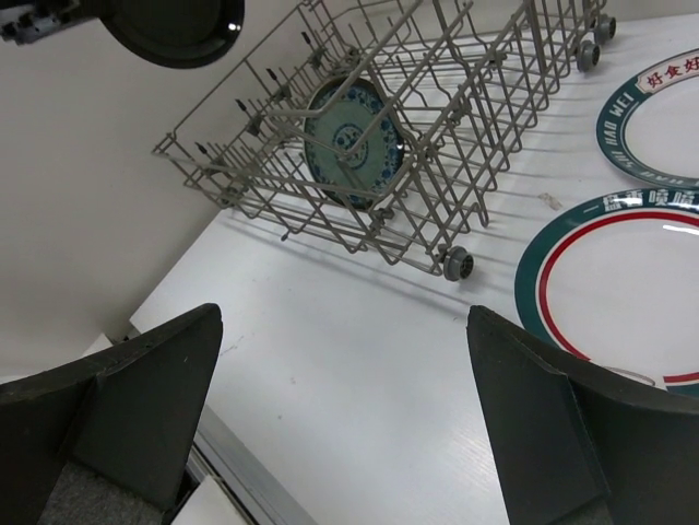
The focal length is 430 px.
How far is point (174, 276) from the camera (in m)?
0.724
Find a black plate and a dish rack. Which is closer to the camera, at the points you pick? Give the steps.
Black plate: pixel (173, 33), depth ~ 43.0 cm
Dish rack: pixel (462, 90), depth ~ 36.7 cm
Comparison: 36.7 < 43.0
Closer: dish rack
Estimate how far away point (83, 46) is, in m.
0.581
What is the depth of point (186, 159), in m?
0.691
